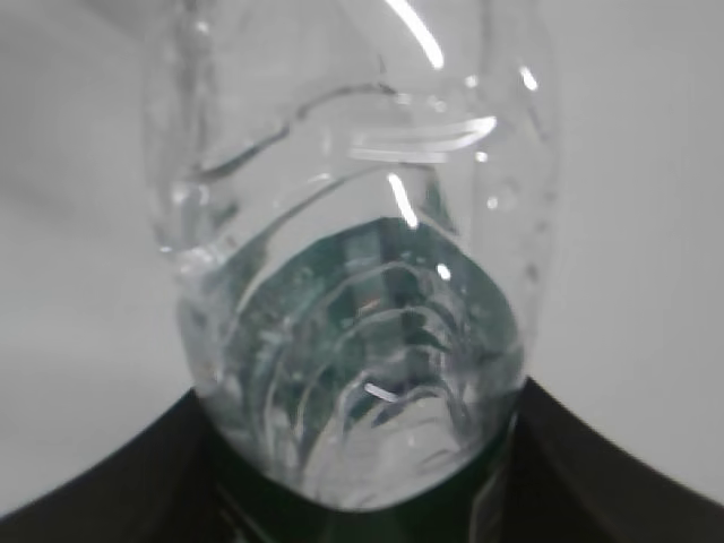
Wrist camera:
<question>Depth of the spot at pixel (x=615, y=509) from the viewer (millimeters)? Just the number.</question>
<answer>64</answer>
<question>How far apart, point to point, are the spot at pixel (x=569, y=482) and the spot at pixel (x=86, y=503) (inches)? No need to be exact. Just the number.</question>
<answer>2</answer>
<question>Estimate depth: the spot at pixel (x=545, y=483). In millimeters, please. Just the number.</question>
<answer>76</answer>
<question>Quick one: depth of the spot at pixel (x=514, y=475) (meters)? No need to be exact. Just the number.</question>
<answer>0.09</answer>
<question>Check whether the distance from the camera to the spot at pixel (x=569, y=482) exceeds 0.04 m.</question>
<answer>yep</answer>
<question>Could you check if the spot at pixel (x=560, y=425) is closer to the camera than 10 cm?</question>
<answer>yep</answer>
